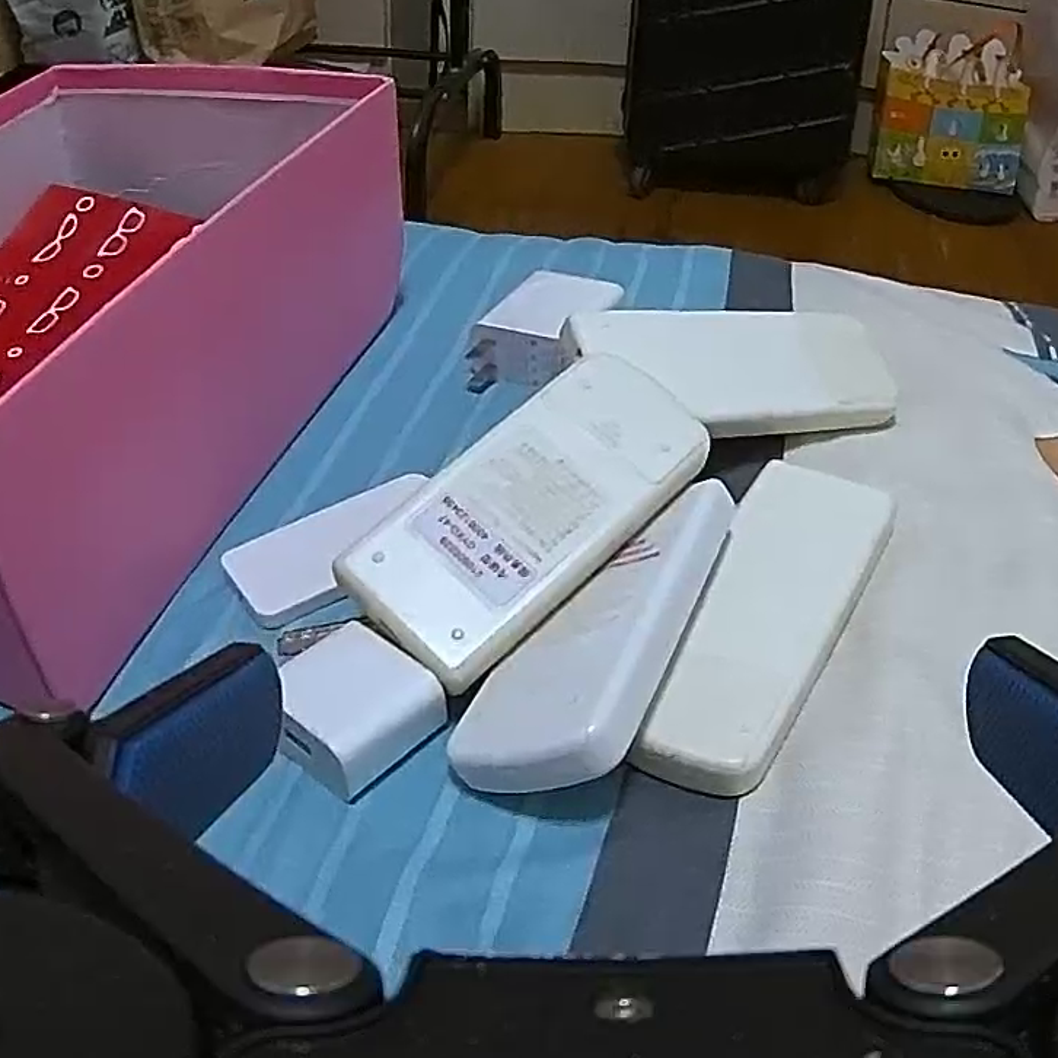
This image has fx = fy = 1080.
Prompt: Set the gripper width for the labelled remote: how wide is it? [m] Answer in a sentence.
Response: I'd estimate 0.057 meters.

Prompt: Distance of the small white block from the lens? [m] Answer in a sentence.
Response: It's roughly 0.290 meters from the lens.

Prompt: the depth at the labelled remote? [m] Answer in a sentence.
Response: That's 0.329 meters.

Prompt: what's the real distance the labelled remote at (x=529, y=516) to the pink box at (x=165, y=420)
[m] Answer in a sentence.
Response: It comes to 0.123 meters.

